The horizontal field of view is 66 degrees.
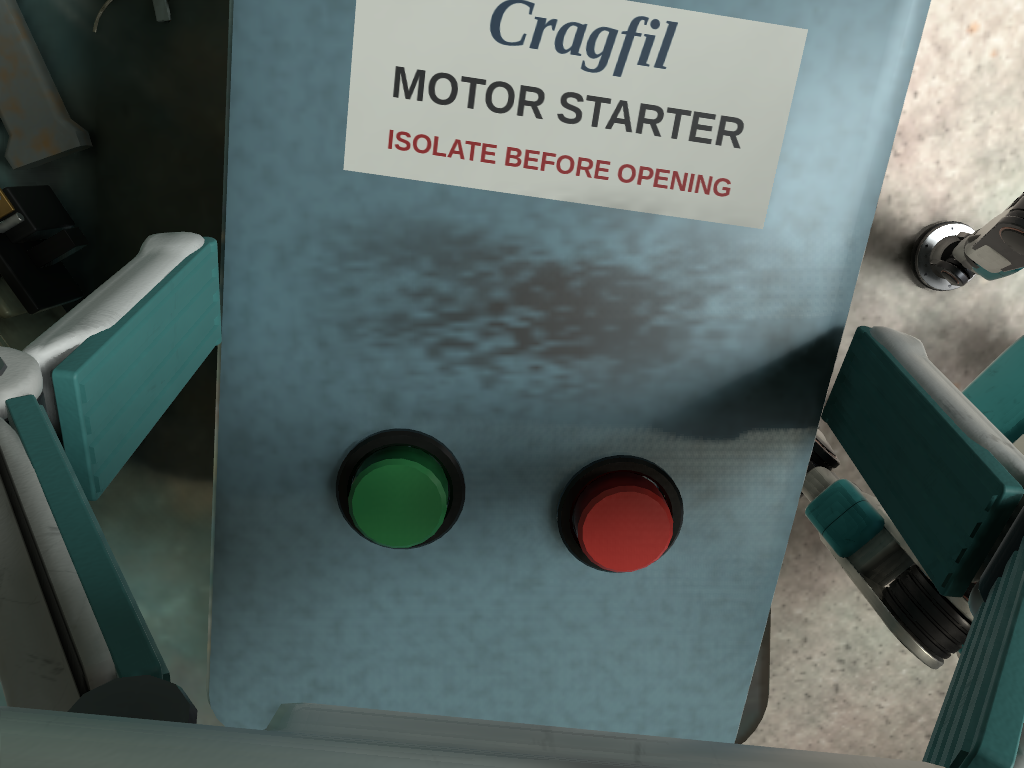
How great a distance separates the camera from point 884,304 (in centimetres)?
114.4

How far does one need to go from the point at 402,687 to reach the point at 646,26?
0.164 m

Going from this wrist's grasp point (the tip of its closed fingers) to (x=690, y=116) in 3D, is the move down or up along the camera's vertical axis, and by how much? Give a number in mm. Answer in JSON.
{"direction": "up", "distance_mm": 45}

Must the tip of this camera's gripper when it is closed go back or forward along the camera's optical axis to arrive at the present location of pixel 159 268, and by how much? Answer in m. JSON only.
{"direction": "back", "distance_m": 0.027}

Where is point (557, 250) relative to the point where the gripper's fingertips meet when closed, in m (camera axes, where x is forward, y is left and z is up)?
(-0.002, -0.004, 0.018)

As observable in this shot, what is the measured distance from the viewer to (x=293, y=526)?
0.187 meters

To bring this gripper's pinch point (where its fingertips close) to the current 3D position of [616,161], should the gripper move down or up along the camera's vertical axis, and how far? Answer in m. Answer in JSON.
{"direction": "up", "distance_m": 0.036}

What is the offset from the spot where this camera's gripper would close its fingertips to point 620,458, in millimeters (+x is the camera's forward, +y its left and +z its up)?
(10, -19, -28)

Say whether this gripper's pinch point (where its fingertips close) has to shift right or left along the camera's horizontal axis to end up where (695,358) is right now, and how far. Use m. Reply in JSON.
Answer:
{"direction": "right", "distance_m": 0.036}

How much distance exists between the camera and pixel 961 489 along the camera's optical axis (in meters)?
0.133

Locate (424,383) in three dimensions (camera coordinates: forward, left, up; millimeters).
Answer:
(178, 20, 0)

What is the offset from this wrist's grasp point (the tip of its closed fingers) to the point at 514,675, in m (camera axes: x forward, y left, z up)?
(0.029, 0.005, -0.085)

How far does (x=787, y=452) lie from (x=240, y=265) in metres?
0.131

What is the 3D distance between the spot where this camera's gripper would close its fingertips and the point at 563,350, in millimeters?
7

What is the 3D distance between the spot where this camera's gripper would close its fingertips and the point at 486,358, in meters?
0.013

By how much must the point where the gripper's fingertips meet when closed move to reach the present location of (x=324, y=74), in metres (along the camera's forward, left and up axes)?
(-0.014, 0.043, 0.052)

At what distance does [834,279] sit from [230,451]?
0.141 metres

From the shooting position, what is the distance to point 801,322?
176 mm

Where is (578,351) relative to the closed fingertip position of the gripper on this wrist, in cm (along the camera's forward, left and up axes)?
(0.4, -0.9, -0.3)

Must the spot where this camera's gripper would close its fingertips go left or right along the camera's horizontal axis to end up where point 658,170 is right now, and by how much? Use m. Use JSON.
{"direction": "right", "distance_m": 0.025}
